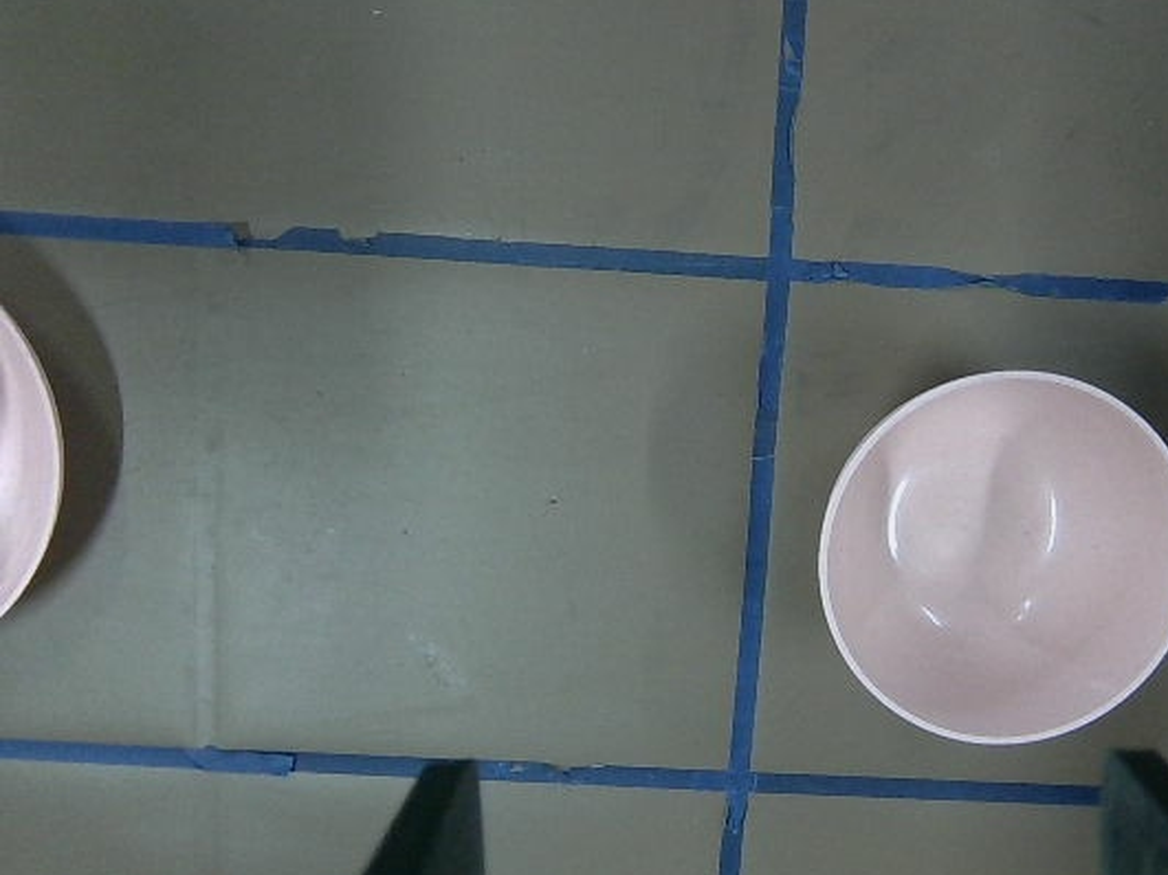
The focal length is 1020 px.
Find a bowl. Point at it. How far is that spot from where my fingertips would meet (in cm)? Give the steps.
Where the fingertips would meet: pixel (786, 786), depth ≈ 16.0 cm
Bowl: pixel (1012, 552), depth ≈ 45.9 cm
Ahead = object depth - fingertip depth = 45.9 - 16.0 = 29.9 cm
Right of the fingertips ≈ 12.3 cm
Down from the fingertips ≈ 0.7 cm
Straight-line distance = √(ahead² + right² + down²) = √(29.9² + 12.3² + 0.7²) = 32.3 cm
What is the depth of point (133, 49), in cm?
42.1
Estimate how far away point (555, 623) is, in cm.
46.0
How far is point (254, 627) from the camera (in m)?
0.456
